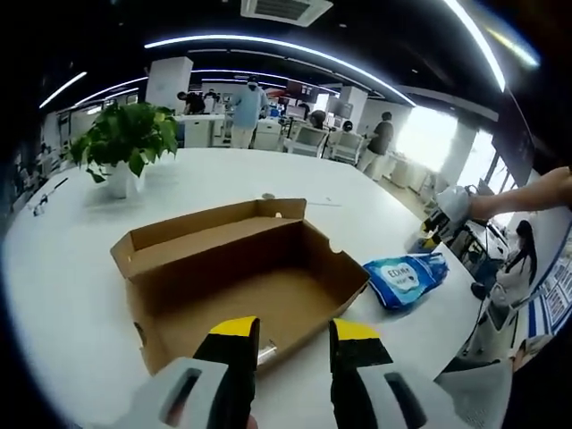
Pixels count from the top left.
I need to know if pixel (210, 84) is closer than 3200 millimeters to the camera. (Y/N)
N

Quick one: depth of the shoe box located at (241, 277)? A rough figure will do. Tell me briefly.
301 millimeters from the camera.

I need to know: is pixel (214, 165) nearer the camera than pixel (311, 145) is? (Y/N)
Y

